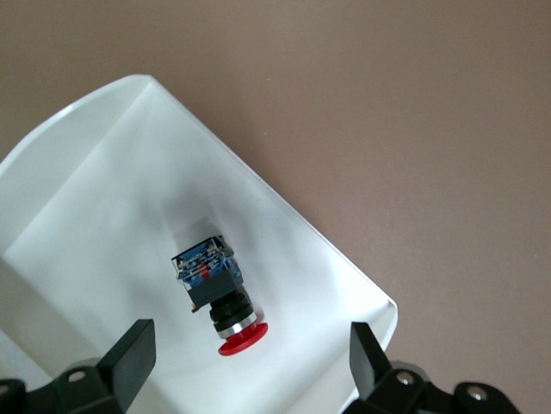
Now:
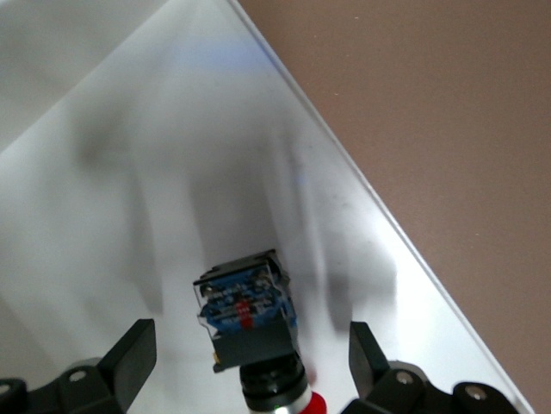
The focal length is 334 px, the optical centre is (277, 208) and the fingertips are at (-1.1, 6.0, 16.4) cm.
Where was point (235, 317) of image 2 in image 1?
[198, 274]
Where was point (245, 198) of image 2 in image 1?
[198, 207]
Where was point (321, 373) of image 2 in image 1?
[266, 312]
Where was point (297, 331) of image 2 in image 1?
[242, 280]
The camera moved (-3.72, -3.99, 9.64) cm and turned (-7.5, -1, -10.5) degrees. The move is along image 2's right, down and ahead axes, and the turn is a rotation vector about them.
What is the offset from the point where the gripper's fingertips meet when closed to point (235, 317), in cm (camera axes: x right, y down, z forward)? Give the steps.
Same point in image 1: (198, 274)
Lens distortion: small
Corrected for the turn = (198, 274) rotated by (7.5, 1, 10.5) degrees = (199, 215)
Parallax in y = 215 - 317 = -102 px
Pixels from centre = 215 - 208 = 7 px
Depth = (focal length · move down - pixels from centre · move ahead) / parallax = (334 · (-3.99) - 7 · 9.64) / (-102) = (-1332.66 - 67.48) / (-102) = -1400.14 / (-102) = 13.7 cm
Right of the camera = (x - centre x) · depth / focal length = (235 - 277) · 13.7 / 334 = -1.7 cm
Down from the camera = (y - centre y) · depth / focal length = (317 - 208) · 13.7 / 334 = 4.5 cm
From the fingertips = (right, down, depth) - fingertips = (-1.7, 4.5, 13.7) - (-1.1, 6.0, 16.4) = (-0.6, -1.5, -2.7) cm
Between the fingers? maybe
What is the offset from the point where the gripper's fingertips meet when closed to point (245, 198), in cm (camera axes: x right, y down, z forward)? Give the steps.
Same point in image 1: (198, 207)
Lens distortion: small
Corrected for the turn = (198, 207) rotated by (7.5, 1, 10.5) degrees = (209, 149)
Parallax in y = 149 - 198 = -49 px
Pixels from centre = 149 - 208 = -59 px
Depth = (focal length · move down - pixels from centre · move ahead) / parallax = (334 · (-3.99) - (-59) · 9.64) / (-49) = (-1332.66 - (-568.76)) / (-49) = -763.9 / (-49) = 15.6 cm
Right of the camera = (x - centre x) · depth / focal length = (245 - 277) · 15.6 / 334 = -1.5 cm
Down from the camera = (y - centre y) · depth / focal length = (198 - 208) · 15.6 / 334 = -0.5 cm
From the fingertips = (right, down, depth) - fingertips = (-1.5, -0.5, 15.6) - (-1.1, 6.0, 16.4) = (-0.4, -6.5, -0.8) cm
Between the fingers? no
